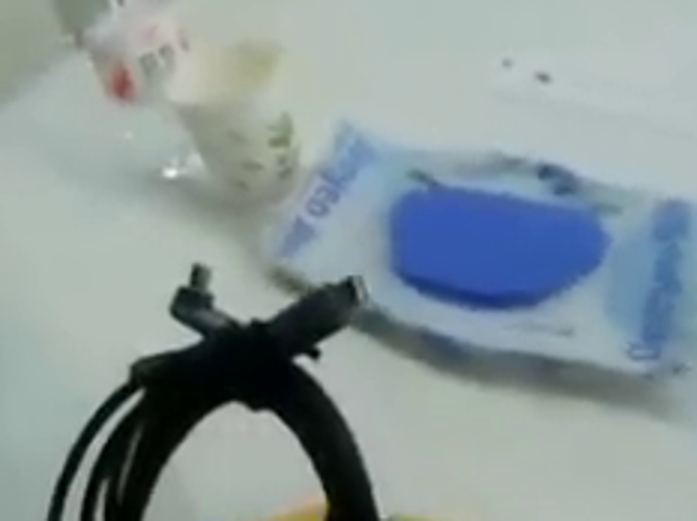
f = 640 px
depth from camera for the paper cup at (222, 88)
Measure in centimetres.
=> 34.2 centimetres
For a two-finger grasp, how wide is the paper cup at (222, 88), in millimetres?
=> 56 millimetres
